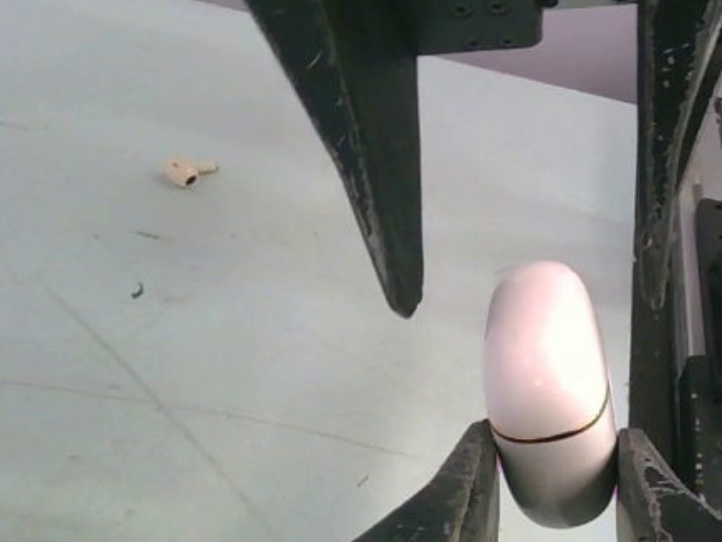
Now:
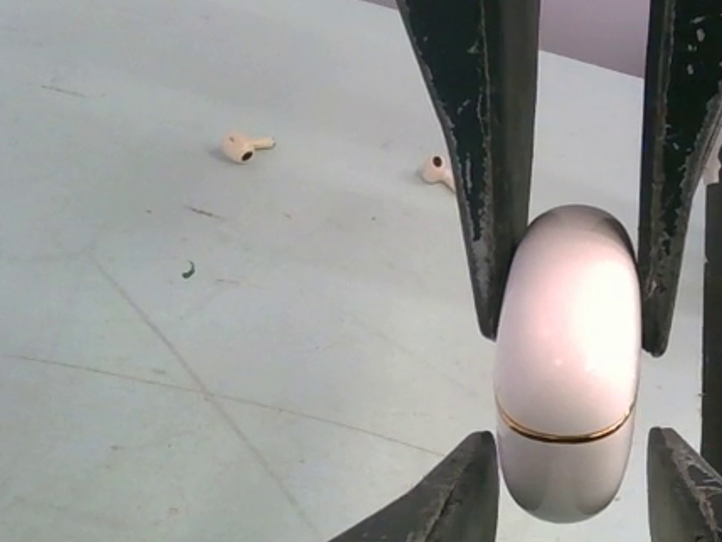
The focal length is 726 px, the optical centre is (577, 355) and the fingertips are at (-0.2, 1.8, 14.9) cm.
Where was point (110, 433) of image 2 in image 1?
[67, 444]
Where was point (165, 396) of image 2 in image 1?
[119, 408]
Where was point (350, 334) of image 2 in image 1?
[296, 342]
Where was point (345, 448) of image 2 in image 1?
[293, 448]
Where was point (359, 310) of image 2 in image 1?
[304, 320]
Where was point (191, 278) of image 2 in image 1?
[140, 298]
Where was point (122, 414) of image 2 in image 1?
[78, 427]
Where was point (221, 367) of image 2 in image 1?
[172, 379]
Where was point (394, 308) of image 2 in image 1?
[338, 317]
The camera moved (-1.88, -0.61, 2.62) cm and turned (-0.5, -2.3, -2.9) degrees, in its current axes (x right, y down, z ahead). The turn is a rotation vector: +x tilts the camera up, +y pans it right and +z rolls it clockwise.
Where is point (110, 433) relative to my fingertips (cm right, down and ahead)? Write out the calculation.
Same point in image 1: (67, 444)
Lens distortion: small
Without the rotation = (67, 444) rotated by (0.5, 2.3, 2.9) degrees = (106, 411)
Shift in y = 411 - 433 = -22 px
Pixels from centre = 411 - 355 = 56 px
Depth = (focal length · move down - pixels from centre · move ahead) / shift = (726 · (-0.61) - 56 · 2.62) / (-22) = (-442.86 - 146.72) / (-22) = -589.58 / (-22) = 26.8 cm
Right of the camera ≈ -17.5 cm
Down from the camera ≈ 2.9 cm
From the fingertips = (right, down, depth) - fingertips = (-17.5, 2.9, 26.8) - (-0.2, 1.8, 14.9) = (-17.3, 1.1, 11.9) cm
Would closing now pinch that exact spot? no
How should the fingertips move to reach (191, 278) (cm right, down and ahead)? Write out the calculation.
Same point in image 1: (140, 298)
Lens distortion: small
Without the rotation = (140, 298) rotated by (0.5, 2.3, 2.9) degrees = (182, 272)
Shift in x = 182 - 191 = -9 px, too small to triangulate
Depth ≈ 33.3 cm
Right of the camera ≈ -17.9 cm
Down from the camera ≈ -3.6 cm
From the fingertips = (right, down, depth) - fingertips = (-17.9, -3.6, 33.3) - (-0.2, 1.8, 14.9) = (-17.7, -5.4, 18.4) cm
Would closing now pinch that exact spot? no
